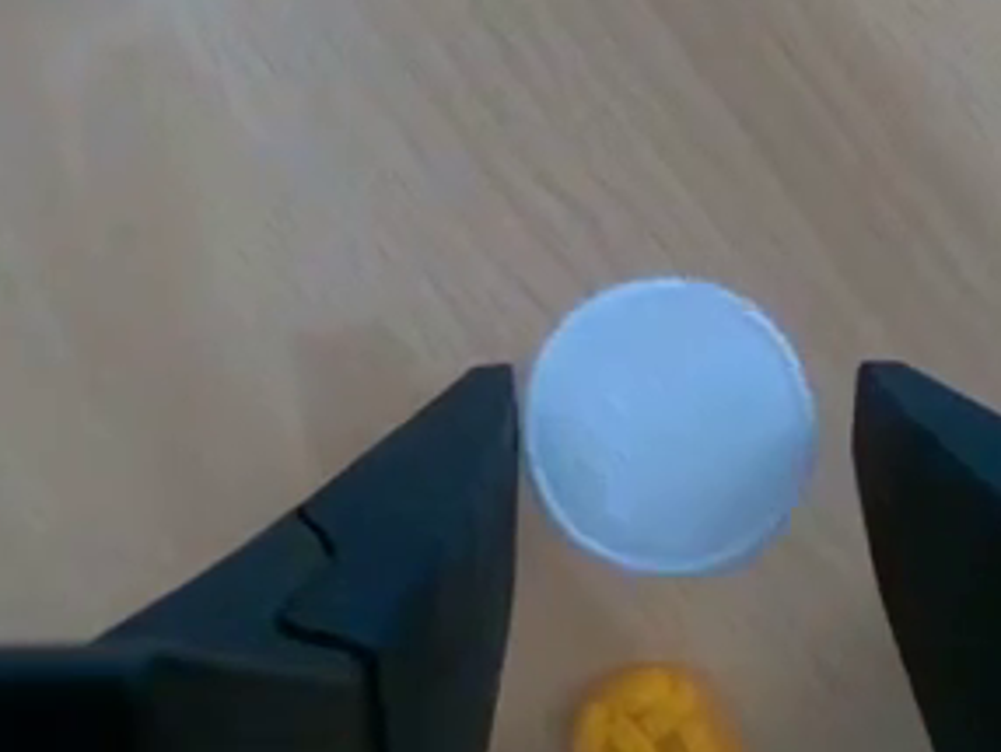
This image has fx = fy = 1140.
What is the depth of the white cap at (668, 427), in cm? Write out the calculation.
True span ≈ 2.5 cm
Edges: (668, 281), (668, 571)
Apparent span = 571 - 281 = 290 px
Depth = focal length · true span / apparent span = 1140 · 2.5 / 290 = 9.8 cm
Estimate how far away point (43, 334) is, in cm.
16.2
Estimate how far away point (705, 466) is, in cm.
10.0
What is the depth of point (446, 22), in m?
0.17
